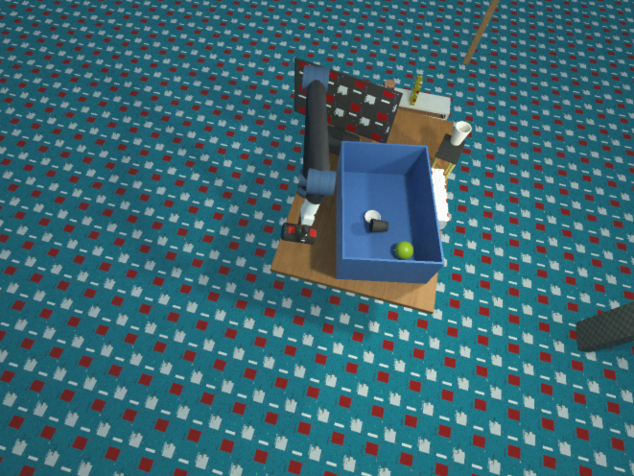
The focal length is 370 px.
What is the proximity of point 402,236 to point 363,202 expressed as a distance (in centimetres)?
25.2

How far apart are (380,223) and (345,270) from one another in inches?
12.11

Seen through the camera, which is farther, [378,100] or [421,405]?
[421,405]

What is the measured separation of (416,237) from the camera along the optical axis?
68.73 inches

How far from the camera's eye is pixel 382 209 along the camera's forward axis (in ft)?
5.921

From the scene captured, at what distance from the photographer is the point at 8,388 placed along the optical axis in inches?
81.71

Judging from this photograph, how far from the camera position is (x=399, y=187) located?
1.872m

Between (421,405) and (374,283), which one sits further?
(421,405)

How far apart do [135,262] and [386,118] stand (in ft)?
6.189

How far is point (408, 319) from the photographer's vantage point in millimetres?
2427

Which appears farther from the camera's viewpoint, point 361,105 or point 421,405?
point 421,405

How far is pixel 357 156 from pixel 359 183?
0.143m

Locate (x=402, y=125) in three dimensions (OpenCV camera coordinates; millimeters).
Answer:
(481, -637, 2076)

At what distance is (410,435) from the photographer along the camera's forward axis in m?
2.117

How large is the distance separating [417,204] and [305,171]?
22.64 inches

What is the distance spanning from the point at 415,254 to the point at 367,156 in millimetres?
522

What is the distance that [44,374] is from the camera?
6.960ft

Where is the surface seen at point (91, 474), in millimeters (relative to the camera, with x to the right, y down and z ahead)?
(-1199, 1257, 1920)

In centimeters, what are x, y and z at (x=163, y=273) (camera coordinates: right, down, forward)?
(-104.0, 24.1, 245.5)

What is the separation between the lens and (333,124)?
74.33 inches

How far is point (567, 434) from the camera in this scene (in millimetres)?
2179
